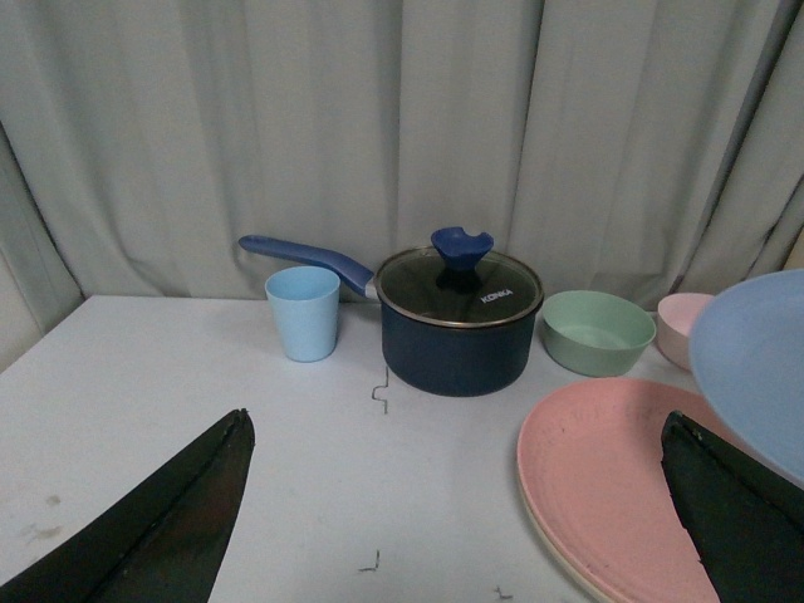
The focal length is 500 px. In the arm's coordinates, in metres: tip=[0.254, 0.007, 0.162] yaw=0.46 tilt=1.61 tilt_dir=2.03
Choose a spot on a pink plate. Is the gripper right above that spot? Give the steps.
Pink plate: pixel (603, 478)
Spot straight below the gripper: below the image
Error right in the image ≈ 0.163 m
Error up in the image ≈ 0.213 m
Image right, in the arm's axes = (cos(yaw), sin(yaw)) = (cos(0.46), sin(0.46)) = (0.896, 0.444)
Image up, in the arm's axes = (-sin(yaw), cos(yaw)) = (-0.444, 0.896)
Move = error right × image right + error up × image up = 0.163 × (0.896, 0.444) + 0.213 × (-0.444, 0.896) = (0.051, 0.263) m
Goal = tip + move = (0.254, 0.007) + (0.051, 0.263) = (0.305, 0.270) m
Length of the move = √(0.051² + 0.263²) = 0.268 m
Lined up (within 0.02 m)? 0.268 ≥ 0.02, so no
